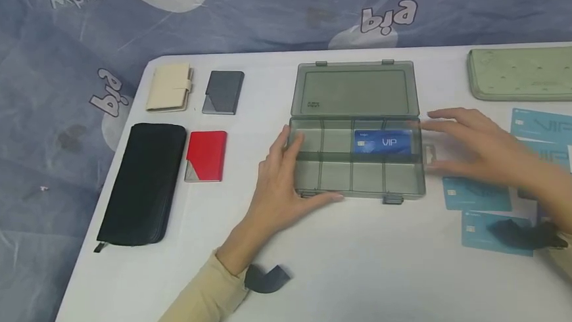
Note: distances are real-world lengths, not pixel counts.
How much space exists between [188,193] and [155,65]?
308 mm

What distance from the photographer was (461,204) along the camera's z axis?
0.426 m

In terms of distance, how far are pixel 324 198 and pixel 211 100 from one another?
29.5 cm

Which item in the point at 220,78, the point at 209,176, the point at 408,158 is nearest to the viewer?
the point at 408,158

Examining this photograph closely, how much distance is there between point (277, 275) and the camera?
423mm

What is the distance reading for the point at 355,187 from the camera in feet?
1.510

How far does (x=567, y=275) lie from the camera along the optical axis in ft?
1.128

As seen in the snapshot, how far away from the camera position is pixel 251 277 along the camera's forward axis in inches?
16.70

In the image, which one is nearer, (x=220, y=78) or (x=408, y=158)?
(x=408, y=158)

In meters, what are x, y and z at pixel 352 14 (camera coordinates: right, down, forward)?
(0.113, -0.278, 0.515)

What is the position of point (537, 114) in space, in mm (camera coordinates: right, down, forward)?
(380, -77, 453)

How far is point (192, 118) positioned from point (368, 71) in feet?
1.081

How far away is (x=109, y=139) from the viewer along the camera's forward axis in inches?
23.68

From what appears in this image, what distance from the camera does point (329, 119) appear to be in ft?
1.648

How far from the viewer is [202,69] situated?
0.607 meters

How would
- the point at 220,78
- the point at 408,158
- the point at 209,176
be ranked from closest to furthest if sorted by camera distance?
the point at 408,158, the point at 209,176, the point at 220,78

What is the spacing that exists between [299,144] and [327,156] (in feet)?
0.210

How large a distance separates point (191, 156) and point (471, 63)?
0.494 meters

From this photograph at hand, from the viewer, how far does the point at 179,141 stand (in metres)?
0.538

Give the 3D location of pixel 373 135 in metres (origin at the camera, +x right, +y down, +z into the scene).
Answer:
(0.138, -0.045, 0.486)

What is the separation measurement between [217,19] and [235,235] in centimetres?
41.0

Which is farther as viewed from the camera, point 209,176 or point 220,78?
point 220,78
